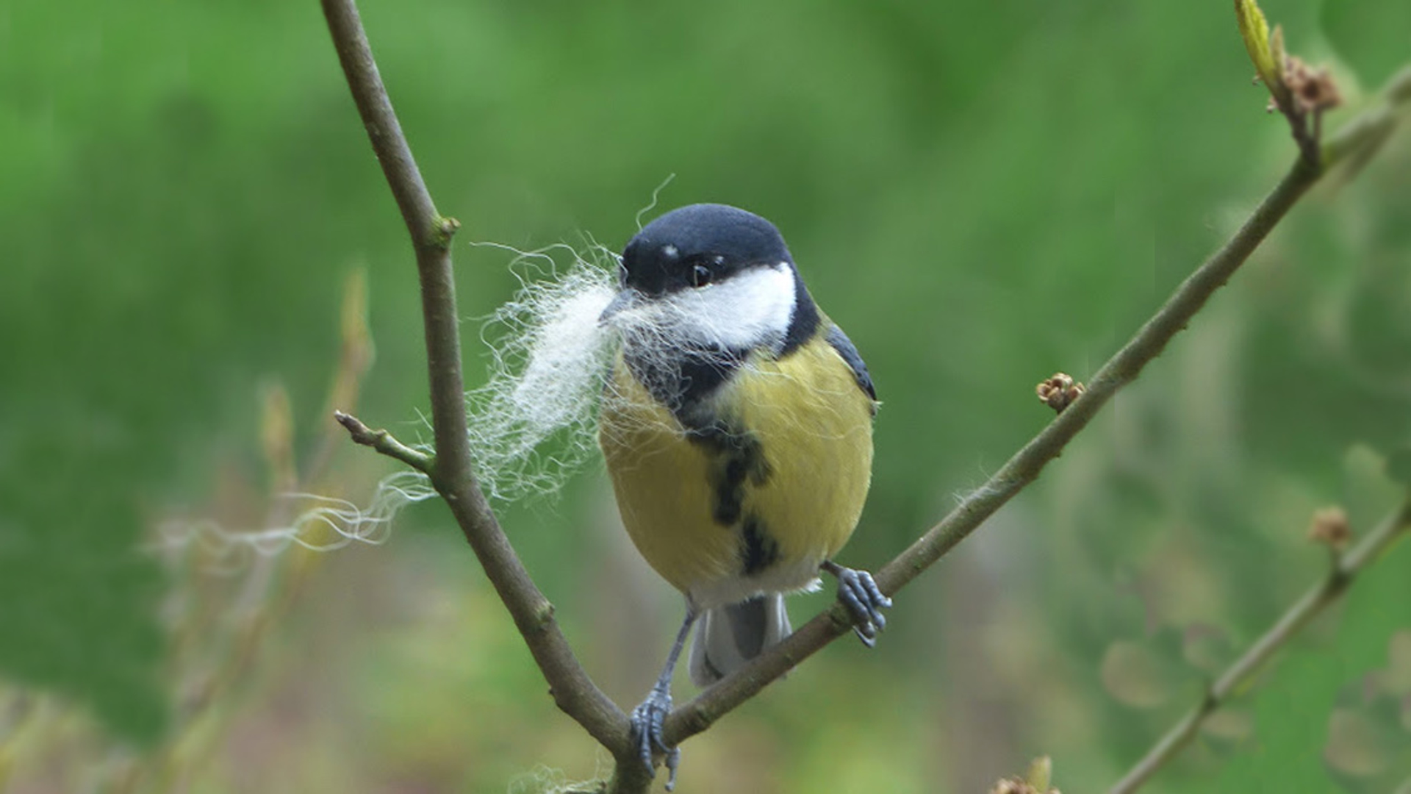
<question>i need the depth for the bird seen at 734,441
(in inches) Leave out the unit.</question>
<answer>16.7</answer>
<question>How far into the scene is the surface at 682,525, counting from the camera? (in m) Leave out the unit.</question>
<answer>0.440</answer>
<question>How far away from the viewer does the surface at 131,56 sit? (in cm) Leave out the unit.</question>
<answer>55.0</answer>
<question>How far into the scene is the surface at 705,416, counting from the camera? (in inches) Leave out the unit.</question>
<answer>16.5</answer>
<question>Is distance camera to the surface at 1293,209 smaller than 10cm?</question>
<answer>no</answer>
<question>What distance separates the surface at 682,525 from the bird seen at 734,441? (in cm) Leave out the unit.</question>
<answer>2.5</answer>
